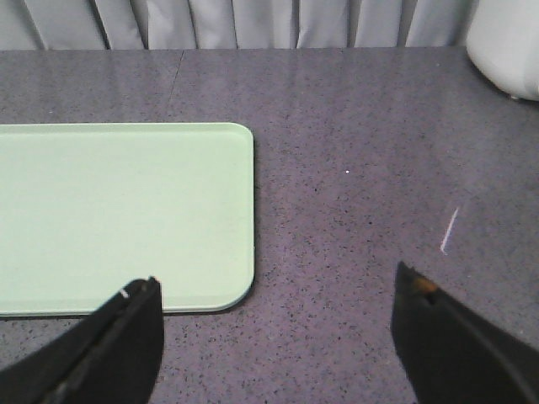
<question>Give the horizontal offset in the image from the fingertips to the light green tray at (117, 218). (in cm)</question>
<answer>Left: 15.4 cm</answer>
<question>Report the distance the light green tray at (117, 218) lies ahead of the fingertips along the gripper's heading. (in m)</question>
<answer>0.281 m</answer>
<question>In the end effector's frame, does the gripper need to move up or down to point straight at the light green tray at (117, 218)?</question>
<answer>Down</answer>
